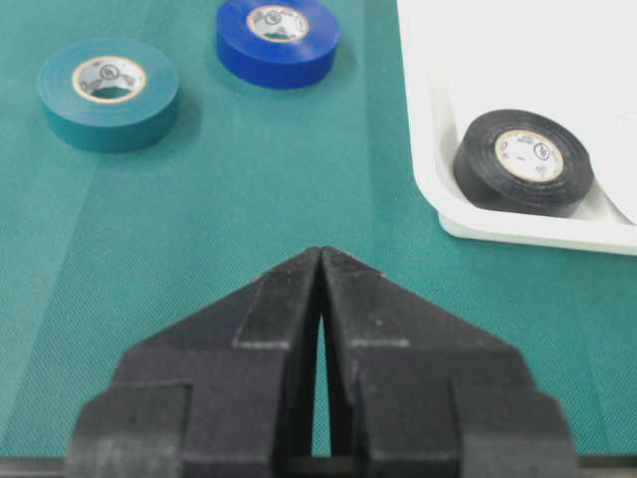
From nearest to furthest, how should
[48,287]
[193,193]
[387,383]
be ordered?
[387,383], [48,287], [193,193]

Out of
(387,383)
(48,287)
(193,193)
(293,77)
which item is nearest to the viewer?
(387,383)

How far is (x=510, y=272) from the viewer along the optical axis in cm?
32.6

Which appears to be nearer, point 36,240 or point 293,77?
point 36,240

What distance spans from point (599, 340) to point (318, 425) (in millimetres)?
144

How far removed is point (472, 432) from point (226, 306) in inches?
2.15

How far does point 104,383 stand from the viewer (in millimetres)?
261

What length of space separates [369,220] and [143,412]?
259mm

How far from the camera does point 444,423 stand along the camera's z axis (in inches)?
3.04

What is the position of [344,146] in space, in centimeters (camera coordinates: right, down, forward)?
(1.7, -5.7, 36.4)

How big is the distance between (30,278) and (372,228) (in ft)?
0.535

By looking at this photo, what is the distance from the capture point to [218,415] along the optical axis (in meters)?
0.079

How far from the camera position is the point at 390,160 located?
1.187ft

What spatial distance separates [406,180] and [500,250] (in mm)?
63

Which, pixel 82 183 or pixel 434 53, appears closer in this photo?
pixel 82 183

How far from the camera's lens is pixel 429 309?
0.114 meters

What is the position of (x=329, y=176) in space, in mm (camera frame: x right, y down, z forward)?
(8, -38, 348)

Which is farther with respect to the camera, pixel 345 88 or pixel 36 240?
pixel 345 88

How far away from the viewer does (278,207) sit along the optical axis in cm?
33.0

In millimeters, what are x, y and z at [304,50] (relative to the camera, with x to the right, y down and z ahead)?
(-6, -117, 382)

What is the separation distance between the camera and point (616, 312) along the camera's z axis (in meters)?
0.320

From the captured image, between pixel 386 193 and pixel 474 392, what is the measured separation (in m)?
0.269

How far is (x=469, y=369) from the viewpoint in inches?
3.54
